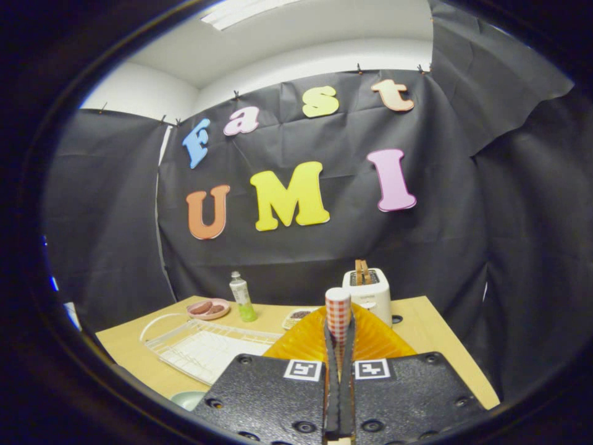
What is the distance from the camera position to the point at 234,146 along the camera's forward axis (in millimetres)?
989

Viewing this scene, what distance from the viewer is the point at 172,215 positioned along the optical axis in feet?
3.50

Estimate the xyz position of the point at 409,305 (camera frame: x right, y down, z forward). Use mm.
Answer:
(367, 326, 541)

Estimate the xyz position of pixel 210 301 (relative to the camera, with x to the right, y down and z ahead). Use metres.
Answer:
(-0.434, 0.417, 0.814)

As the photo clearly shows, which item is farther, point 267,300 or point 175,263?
point 175,263

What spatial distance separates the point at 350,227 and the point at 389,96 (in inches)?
33.27

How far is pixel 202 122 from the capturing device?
3.491ft

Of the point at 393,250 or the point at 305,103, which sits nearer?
the point at 393,250

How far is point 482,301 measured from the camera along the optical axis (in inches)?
22.30

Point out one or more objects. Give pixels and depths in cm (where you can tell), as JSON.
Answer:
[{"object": "white toaster", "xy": [370, 292], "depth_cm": 42.6}, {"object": "orange ribbed plate", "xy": [375, 340]}, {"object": "white wire dish rack", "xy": [205, 349]}, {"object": "green bottle", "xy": [241, 296], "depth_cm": 63.2}, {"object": "pink dish", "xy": [207, 308], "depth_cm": 74.8}, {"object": "wooden table", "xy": [440, 346], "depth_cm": 26.4}]

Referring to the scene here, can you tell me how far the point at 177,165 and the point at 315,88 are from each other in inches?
39.44

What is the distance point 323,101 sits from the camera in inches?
34.24

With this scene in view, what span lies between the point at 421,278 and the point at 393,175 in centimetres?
53.1

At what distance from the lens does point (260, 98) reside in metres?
0.96

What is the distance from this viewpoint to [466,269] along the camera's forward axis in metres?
0.62

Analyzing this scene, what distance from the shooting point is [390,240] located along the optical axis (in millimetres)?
754

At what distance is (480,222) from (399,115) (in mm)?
721

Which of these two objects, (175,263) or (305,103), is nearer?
(305,103)
